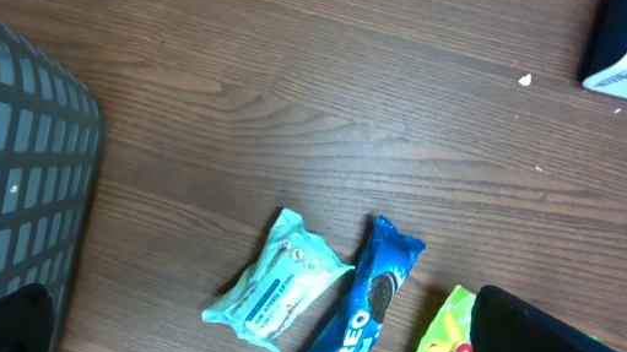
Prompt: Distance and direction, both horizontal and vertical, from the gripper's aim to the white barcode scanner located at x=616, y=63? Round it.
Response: Right: 29 cm, up: 1 cm

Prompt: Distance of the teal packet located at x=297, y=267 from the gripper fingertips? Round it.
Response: About 27 cm

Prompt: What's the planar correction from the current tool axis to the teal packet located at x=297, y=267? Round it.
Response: Right: 4 cm, down: 17 cm

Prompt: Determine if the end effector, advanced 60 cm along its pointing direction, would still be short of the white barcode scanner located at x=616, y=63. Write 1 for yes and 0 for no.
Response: 0

